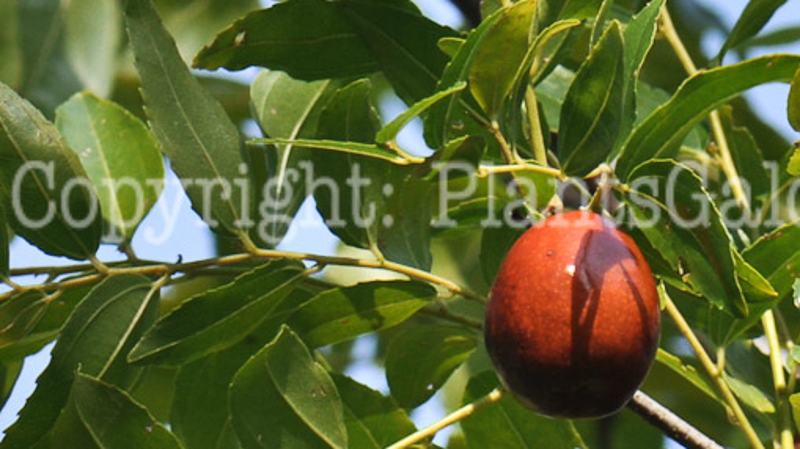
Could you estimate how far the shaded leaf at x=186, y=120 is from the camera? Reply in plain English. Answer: That's 0.333 meters.
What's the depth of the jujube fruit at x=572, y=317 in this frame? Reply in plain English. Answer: Around 0.309 meters.
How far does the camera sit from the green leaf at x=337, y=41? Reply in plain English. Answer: It's 0.337 meters away.
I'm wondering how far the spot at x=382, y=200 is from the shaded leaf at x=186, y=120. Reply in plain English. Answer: Around 0.031 meters.
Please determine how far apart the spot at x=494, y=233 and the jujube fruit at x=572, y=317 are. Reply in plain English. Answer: My estimate is 0.052 meters.
